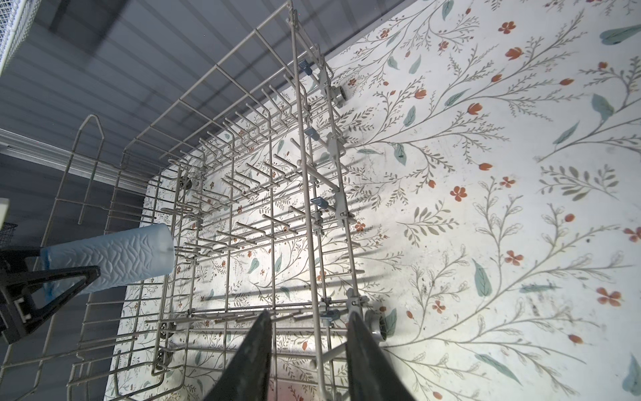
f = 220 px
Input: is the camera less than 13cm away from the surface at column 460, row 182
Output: No.
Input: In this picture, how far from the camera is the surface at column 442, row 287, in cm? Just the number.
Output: 25.2
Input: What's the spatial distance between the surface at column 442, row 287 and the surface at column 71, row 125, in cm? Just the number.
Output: 91.6
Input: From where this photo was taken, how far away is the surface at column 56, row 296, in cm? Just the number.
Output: 27.3
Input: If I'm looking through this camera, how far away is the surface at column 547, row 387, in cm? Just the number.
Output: 19.2
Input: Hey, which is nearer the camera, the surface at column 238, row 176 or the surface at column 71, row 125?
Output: surface at column 238, row 176
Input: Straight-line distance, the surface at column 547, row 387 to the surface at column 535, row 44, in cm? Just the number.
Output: 33.4
